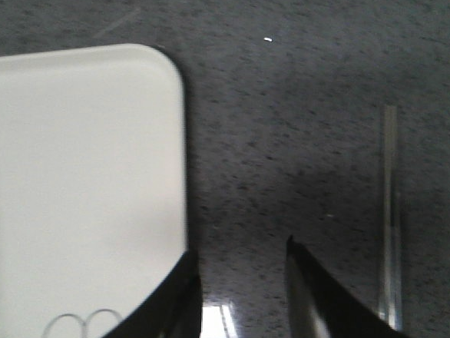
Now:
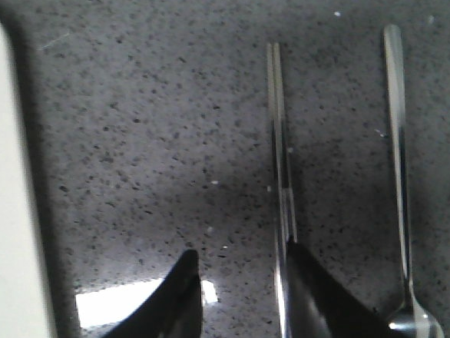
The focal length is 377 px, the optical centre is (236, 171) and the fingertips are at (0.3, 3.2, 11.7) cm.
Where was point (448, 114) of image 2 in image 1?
out of view
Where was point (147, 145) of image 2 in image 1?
[276, 179]
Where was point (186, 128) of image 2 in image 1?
[310, 168]
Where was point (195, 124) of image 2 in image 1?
[317, 165]
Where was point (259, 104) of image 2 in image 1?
[374, 154]
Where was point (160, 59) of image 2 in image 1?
[294, 110]
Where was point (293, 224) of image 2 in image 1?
[395, 259]
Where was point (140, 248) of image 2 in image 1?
[261, 265]
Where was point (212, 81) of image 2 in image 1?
[335, 131]
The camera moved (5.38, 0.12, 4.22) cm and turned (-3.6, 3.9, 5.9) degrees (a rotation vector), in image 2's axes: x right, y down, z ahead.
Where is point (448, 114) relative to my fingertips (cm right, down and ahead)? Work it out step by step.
Match in image 1: out of view, so can't triangulate
Estimated depth ≈ 19.5 cm
Right of the camera = (x − centre x) × depth ÷ focal length = (448 − 236) × 19.5 ÷ 377 = 11.0 cm
Down from the camera = (y − centre y) × depth ÷ focal length = (114 − 171) × 19.5 ÷ 377 = -2.9 cm
Offset = (right, down, depth) − fingertips = (11.0, -2.9, 19.5) − (0.3, 3.2, 11.7) = (10.7, -6.1, 7.8) cm
Between the fingers? no
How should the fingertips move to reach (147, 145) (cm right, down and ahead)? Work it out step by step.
Match in image 1: (276, 179)
Lens distortion: small
With the camera's turn undone = (276, 179) rotated by (3.6, -3.9, -5.9) degrees = (250, 153)
Shift in x = 250 − 147 = 103 px
Pixels from centre = 250 − 236 = 14 px
Depth = (focal length × move right − pixels from centre × move ahead) ÷ shift = (377 × 5.38 − 14 × 4.22) ÷ 103 = (2028.26 − 59.08) ÷ 103 = 1969.18 ÷ 103 = 19.1 cm
Right of the camera = (x − centre x) × depth ÷ focal length = (147 − 236) × 19.1 ÷ 377 = -4.5 cm
Down from the camera = (y − centre y) × depth ÷ focal length = (145 − 171) × 19.1 ÷ 377 = -1.3 cm
Offset = (right, down, depth) − fingertips = (-4.5, -1.3, 19.1) − (0.3, 3.2, 11.7) = (-4.8, -4.5, 7.4) cm
Between the fingers? no
